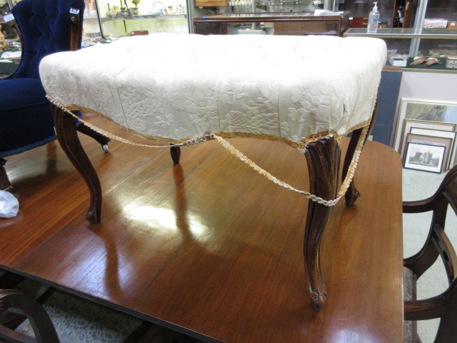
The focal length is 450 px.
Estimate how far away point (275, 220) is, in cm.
115.7
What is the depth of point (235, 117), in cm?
79.4
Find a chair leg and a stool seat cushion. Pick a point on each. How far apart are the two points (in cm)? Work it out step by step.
Chair leg: pixel (319, 211), depth ~ 81.0 cm
Stool seat cushion: pixel (223, 85), depth ~ 77.3 cm
Difference in the image plane ~ 28.0 cm
Depth difference = 81.0 - 77.3 = 3.7 cm
Straight-line distance = sqrt(difference in the image plane**2 + depth difference**2) = sqrt(28.0**2 + 3.7**2) = 28.2 cm
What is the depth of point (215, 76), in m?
0.780
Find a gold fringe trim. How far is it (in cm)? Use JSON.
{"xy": [243, 158], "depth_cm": 84.2}
